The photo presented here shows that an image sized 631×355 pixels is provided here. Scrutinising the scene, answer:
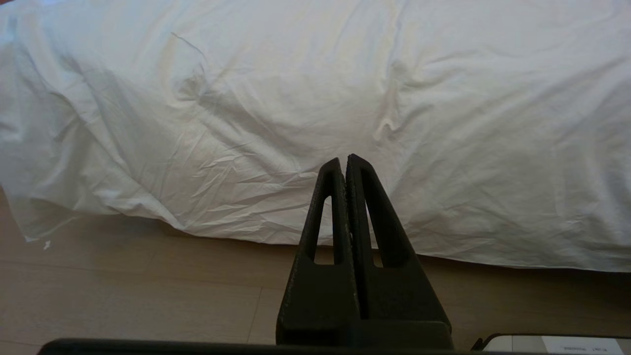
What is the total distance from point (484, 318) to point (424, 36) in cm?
63.3

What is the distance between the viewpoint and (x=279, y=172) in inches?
20.62

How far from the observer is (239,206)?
0.580 metres

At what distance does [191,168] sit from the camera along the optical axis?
548 millimetres

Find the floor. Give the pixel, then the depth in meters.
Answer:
(123, 291), 0.856 meters

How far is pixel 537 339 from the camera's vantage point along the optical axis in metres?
0.475

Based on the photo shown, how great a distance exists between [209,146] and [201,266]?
1.545 ft

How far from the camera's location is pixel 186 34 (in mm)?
538

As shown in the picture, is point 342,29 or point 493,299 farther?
point 493,299

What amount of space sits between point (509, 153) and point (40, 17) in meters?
0.797

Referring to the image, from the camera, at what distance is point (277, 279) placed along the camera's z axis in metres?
0.838

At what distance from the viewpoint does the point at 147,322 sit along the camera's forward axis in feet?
2.593

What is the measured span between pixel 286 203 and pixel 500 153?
0.332 metres

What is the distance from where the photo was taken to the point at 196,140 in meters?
0.534

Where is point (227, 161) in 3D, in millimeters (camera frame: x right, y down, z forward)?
(-145, -35, 542)

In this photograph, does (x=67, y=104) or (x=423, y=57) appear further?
(x=67, y=104)

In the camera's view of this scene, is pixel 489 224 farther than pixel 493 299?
No

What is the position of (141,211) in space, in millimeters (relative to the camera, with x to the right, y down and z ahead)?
(-347, 58, 649)
